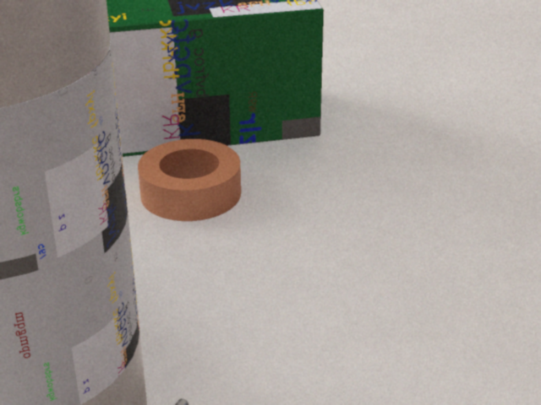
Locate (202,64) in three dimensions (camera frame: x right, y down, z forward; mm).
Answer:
(-38, -77, 525)

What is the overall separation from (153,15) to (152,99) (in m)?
0.047

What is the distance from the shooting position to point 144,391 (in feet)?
1.192

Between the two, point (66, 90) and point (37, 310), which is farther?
point (37, 310)

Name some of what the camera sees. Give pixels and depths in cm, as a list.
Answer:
- box (215, 70): 52.9 cm

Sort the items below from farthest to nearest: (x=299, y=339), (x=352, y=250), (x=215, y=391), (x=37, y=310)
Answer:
(x=352, y=250) > (x=299, y=339) > (x=215, y=391) > (x=37, y=310)

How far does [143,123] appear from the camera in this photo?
536 millimetres

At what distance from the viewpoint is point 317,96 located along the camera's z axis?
0.551 m

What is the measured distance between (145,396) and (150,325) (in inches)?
2.10

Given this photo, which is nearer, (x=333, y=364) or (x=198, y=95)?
(x=333, y=364)

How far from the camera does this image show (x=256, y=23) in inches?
20.43

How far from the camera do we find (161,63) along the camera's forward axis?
1.704 ft

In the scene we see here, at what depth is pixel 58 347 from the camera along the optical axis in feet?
0.994

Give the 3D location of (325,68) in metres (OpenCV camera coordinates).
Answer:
(0.038, -0.092, 0.649)

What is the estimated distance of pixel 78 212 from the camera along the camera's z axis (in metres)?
0.286

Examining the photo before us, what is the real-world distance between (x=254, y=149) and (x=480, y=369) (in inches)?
8.36

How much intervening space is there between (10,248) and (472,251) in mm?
258

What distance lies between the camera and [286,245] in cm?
46.9
